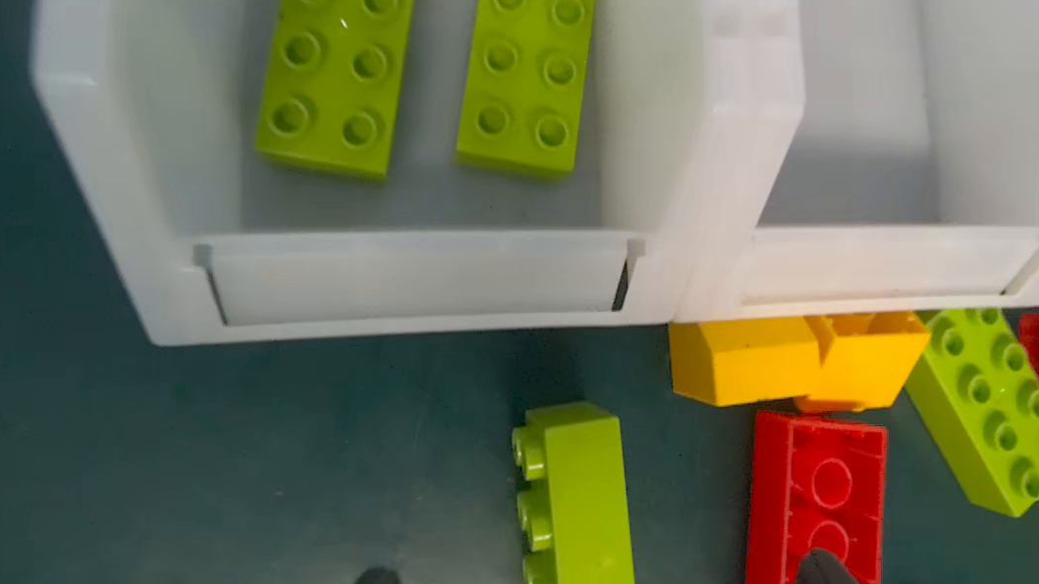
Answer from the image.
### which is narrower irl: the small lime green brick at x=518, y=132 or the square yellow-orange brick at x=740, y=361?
The square yellow-orange brick.

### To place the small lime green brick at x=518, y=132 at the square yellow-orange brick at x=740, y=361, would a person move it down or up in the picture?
Down.

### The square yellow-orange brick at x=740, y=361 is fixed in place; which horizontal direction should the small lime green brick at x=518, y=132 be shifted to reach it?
Right.

